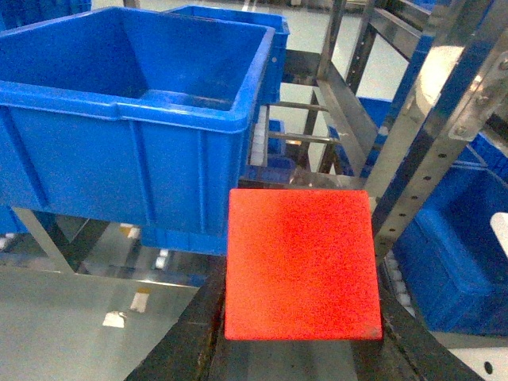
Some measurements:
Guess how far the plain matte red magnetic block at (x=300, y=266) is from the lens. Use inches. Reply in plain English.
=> The distance from the camera to the plain matte red magnetic block at (x=300, y=266) is 2.9in.
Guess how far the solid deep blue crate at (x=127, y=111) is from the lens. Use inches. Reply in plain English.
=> The distance from the camera to the solid deep blue crate at (x=127, y=111) is 10.8in.
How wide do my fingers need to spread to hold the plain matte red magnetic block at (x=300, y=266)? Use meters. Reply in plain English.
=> The plain matte red magnetic block at (x=300, y=266) has a width of 0.034m.
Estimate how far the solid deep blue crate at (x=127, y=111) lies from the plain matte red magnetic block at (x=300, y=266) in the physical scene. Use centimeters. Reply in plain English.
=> Going straight from the plain matte red magnetic block at (x=300, y=266) to the solid deep blue crate at (x=127, y=111) covers 25.4cm.
